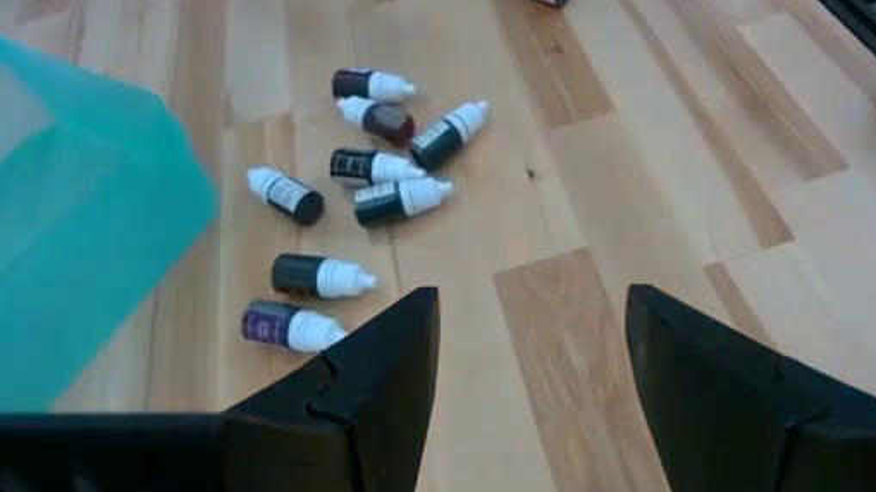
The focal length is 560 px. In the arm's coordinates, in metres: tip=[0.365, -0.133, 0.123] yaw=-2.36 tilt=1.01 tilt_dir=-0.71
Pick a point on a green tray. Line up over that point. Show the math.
Green tray: at (35, 212)
Where the gripper would land: (555, 472)
Error right in the picture ≈ -0.288 m
Error up in the picture ≈ 0.144 m
Picture right, in the arm's axes = (cos(yaw), sin(yaw)) = (cos(-2.36), sin(-2.36)) = (-0.710, -0.704)
Picture up, in the arm's axes = (-sin(yaw), cos(yaw)) = (0.704, -0.710)
Move = error right × picture right + error up × picture up = -0.288 × (-0.710, -0.704) + 0.144 × (0.704, -0.710) = (0.306, 0.101) m
Goal = tip + move = (0.365, -0.133) + (0.306, 0.101) = (0.671, -0.032) m
Distance to move = √(0.306² + 0.101²) = 0.322 m
Lined up before moving (within 0.02 m)? 0.322 ≥ 0.02, so no
